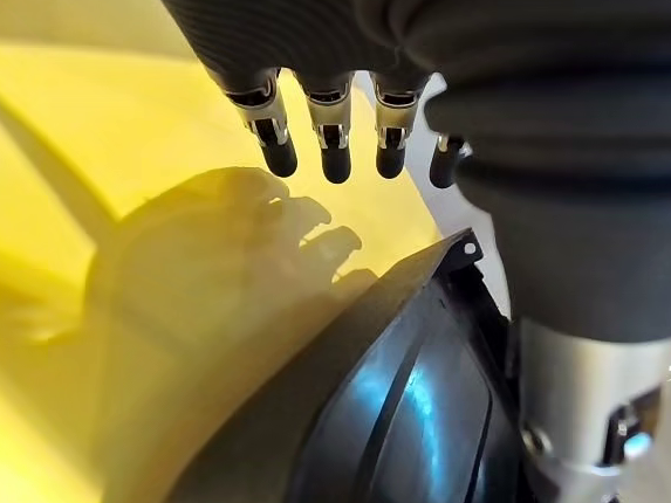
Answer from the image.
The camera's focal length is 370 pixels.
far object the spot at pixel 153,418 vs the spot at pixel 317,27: the spot at pixel 153,418
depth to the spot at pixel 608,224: 46 millimeters
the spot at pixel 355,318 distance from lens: 137 millimeters
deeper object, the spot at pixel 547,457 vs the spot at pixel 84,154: the spot at pixel 84,154
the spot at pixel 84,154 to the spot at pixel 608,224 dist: 133 millimeters
